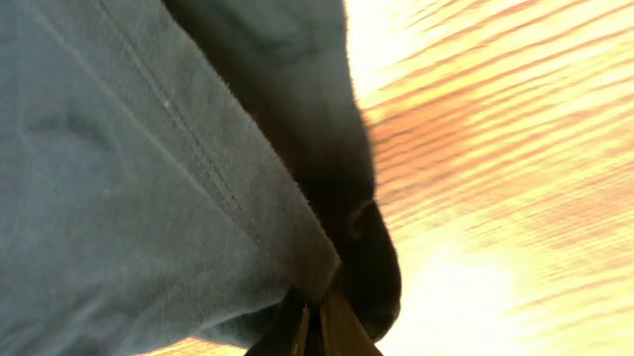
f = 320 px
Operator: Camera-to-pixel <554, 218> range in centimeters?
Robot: 17.6 cm
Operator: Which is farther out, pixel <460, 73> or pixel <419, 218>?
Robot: Pixel <419, 218>
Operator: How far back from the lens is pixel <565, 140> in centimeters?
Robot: 16.4 cm
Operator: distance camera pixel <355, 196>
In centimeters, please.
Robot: 18.7 cm
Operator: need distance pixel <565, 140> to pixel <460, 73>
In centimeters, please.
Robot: 6.5 cm
